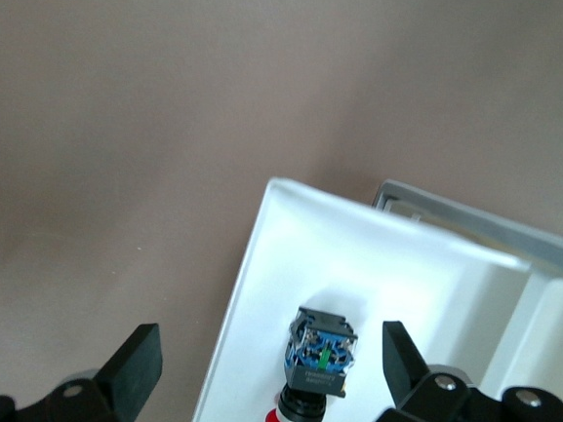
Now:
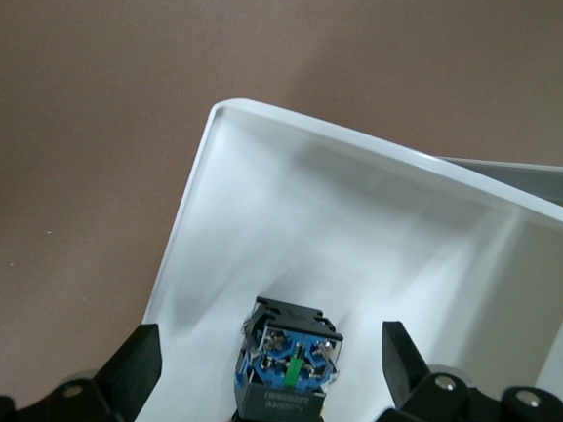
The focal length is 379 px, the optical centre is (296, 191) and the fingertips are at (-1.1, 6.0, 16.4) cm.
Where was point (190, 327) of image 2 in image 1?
[253, 327]
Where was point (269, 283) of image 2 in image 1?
[308, 297]
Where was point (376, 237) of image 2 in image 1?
[382, 267]
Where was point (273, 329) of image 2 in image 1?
[310, 330]
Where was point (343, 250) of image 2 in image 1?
[359, 276]
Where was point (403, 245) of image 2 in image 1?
[404, 272]
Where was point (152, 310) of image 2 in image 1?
[230, 316]
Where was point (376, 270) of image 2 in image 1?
[385, 289]
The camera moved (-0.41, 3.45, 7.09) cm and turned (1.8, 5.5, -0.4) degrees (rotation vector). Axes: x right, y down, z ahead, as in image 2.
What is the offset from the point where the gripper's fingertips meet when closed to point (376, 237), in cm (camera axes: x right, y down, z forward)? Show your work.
Same point in image 1: (382, 267)
Lens distortion: small
With the camera's turn undone = (382, 267) rotated by (-1.8, -5.5, 0.4) degrees = (344, 279)
Shift in y = 279 − 237 = 42 px
Pixels from centre = 279 − 191 = 88 px
Depth = (focal length × move down − pixels from centre × move ahead) ÷ shift = (379 × 3.45 − 88 × 7.09) ÷ 42 = (1307.55 − 623.92) ÷ 42 = 683.63 ÷ 42 = 16.3 cm
Right of the camera = (x − centre x) × depth ÷ focal length = (376 − 296) × 16.3 ÷ 379 = 3.4 cm
Down from the camera = (y − centre y) × depth ÷ focal length = (237 − 191) × 16.3 ÷ 379 = 2.0 cm
From the fingertips = (right, down, depth) − fingertips = (3.4, 2.0, 16.3) − (-1.1, 6.0, 16.4) = (4.5, -4.0, -0.1) cm
Between the fingers? no
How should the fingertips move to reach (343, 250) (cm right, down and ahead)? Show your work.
Same point in image 1: (359, 276)
Lens distortion: small
With the camera's turn undone = (359, 276) rotated by (-1.8, -5.5, 0.4) degrees = (322, 288)
Shift in y = 288 − 250 = 38 px
Pixels from centre = 288 − 191 = 97 px
Depth = (focal length × move down − pixels from centre × move ahead) ÷ shift = (379 × 3.45 − 97 × 7.09) ÷ 38 = (1307.55 − 687.73) ÷ 38 = 619.82 ÷ 38 = 16.3 cm
Right of the camera = (x − centre x) × depth ÷ focal length = (343 − 296) × 16.3 ÷ 379 = 2.0 cm
Down from the camera = (y − centre y) × depth ÷ focal length = (250 − 191) × 16.3 ÷ 379 = 2.5 cm
From the fingertips = (right, down, depth) − fingertips = (2.0, 2.5, 16.3) − (-1.1, 6.0, 16.4) = (3.1, -3.5, -0.1) cm
Between the fingers? no
